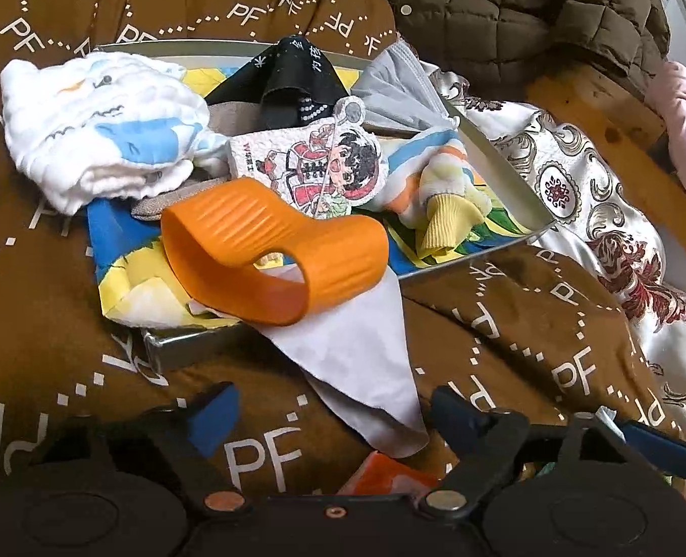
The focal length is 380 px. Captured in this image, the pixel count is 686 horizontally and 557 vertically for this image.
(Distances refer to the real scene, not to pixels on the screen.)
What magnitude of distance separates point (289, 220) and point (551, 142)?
433mm

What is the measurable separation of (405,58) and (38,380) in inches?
12.35

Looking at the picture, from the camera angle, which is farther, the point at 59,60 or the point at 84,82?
the point at 59,60

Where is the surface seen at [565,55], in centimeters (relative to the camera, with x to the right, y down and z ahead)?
(37.3, -38.1, 47.1)

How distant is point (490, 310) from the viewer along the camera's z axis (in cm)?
21.8

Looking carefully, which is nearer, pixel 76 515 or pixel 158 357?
pixel 76 515

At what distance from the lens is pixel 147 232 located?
0.541 ft

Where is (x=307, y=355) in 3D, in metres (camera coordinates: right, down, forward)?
(-0.014, 0.029, 0.141)

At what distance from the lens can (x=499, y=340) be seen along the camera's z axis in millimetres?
209

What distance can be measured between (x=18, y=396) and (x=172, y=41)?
0.284m

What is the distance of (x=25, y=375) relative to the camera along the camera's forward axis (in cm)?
9.3

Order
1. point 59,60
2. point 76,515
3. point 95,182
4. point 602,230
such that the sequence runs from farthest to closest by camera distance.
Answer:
point 602,230 > point 59,60 > point 95,182 > point 76,515

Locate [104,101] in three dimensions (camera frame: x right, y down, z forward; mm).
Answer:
(-111, -85, 137)

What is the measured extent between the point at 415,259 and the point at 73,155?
0.208 m

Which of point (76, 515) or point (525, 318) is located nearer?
point (76, 515)

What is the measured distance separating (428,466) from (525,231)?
0.269 meters

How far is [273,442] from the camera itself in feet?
0.445

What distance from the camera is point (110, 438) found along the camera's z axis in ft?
0.244

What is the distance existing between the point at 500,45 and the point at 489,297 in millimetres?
523

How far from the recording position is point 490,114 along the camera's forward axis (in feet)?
1.618

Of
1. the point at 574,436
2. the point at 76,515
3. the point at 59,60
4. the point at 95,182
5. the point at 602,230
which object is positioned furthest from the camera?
the point at 602,230

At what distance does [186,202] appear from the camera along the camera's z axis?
0.486 ft

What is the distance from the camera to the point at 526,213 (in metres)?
0.344
